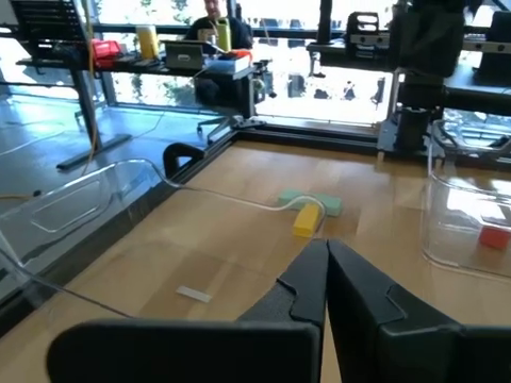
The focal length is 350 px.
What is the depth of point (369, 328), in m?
0.061
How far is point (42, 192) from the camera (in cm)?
230.8
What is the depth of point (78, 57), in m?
2.108
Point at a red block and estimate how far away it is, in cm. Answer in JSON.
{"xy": [494, 237], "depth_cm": 40.8}
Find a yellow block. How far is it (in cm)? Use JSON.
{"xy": [305, 227], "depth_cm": 46.1}
